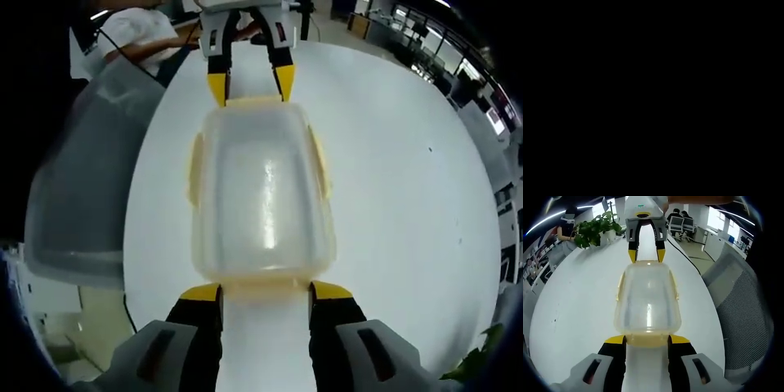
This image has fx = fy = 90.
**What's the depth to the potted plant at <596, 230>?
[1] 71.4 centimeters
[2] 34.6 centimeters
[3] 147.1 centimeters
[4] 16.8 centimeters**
2

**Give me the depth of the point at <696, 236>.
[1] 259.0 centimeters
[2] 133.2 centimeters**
1

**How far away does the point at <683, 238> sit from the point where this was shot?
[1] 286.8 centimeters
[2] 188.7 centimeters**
1

